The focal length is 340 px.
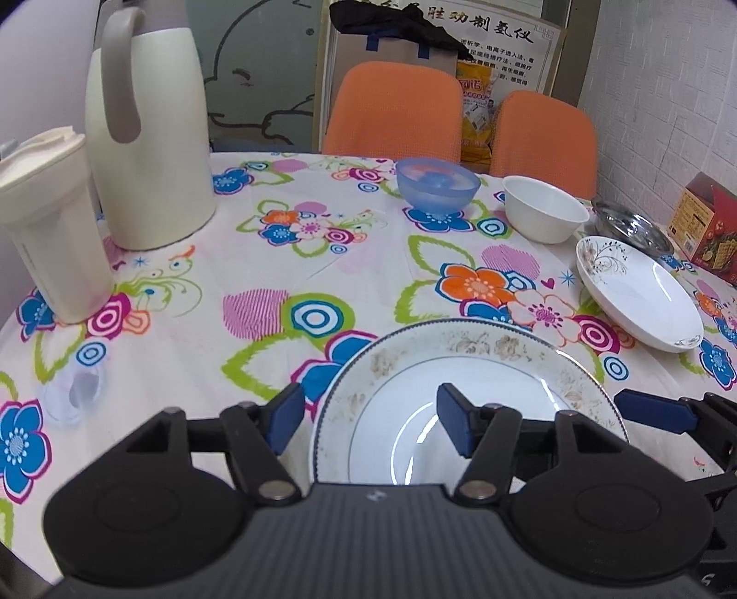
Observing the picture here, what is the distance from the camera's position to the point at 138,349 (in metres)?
0.197

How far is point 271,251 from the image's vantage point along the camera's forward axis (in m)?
0.298

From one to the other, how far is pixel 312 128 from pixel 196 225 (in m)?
1.243

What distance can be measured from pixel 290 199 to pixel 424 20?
1.070m

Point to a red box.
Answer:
(714,230)

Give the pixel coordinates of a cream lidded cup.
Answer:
(51, 221)

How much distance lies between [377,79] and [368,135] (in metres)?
0.167

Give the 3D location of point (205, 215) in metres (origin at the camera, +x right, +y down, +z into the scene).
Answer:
(-0.184, -0.095, 0.318)

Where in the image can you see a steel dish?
(631, 230)

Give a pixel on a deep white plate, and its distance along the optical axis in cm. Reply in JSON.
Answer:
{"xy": [640, 295], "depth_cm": 32.7}

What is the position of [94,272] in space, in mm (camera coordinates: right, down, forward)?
(-230, -27, 202)

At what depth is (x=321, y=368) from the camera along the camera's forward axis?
0.695 ft

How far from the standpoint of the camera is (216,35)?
992 millimetres

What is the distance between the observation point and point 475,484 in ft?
0.202

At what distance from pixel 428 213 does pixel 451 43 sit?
953mm

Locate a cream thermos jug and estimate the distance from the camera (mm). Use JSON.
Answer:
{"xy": [148, 138], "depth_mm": 215}

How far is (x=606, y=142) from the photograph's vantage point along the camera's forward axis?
966 millimetres

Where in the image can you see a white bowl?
(544, 207)

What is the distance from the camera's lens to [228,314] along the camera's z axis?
9.26 inches

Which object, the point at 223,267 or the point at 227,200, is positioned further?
the point at 227,200

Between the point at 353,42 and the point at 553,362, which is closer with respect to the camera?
the point at 553,362

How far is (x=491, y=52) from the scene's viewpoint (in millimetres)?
1034

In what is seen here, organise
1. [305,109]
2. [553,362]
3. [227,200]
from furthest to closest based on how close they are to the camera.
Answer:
[305,109]
[227,200]
[553,362]
